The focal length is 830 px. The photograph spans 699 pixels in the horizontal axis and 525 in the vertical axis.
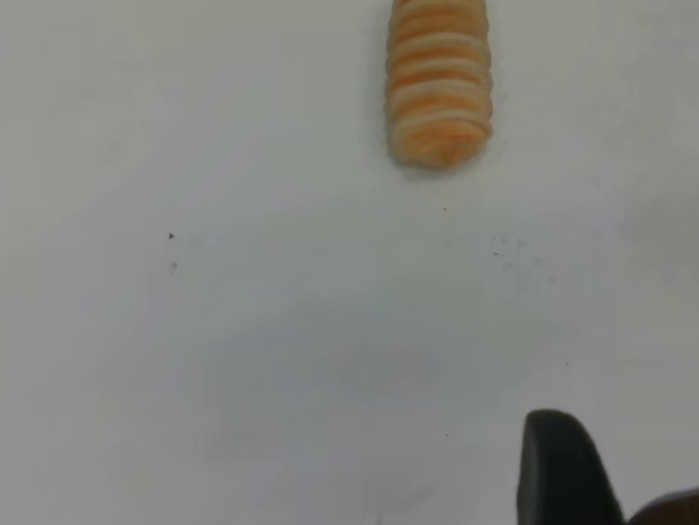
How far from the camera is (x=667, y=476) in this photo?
1.357 feet

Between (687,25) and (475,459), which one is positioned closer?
(475,459)

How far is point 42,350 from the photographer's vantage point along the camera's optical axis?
47.9 centimetres

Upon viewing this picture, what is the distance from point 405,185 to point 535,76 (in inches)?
4.58

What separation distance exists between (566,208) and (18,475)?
34.0 cm

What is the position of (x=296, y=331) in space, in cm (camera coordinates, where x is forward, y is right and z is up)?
(47.1, -3.0, -3.9)

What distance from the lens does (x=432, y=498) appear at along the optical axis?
41.9 cm

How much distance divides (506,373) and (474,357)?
0.020 metres

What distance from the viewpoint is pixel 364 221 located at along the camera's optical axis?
50.1cm

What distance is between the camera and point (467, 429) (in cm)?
43.5

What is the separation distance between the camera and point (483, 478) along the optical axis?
0.422 metres

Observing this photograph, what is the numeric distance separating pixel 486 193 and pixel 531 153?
4.0 cm

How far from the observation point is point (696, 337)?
1.469 feet

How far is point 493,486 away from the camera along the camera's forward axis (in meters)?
0.420

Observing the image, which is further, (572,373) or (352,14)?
(352,14)

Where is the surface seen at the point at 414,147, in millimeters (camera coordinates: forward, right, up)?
(493, 39, 68)

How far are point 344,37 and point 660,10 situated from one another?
0.210m

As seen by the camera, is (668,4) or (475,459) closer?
(475,459)

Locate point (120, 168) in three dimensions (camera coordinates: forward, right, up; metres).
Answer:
(0.534, -0.145, 0.059)

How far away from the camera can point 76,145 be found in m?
0.546

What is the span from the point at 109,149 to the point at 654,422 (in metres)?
0.367
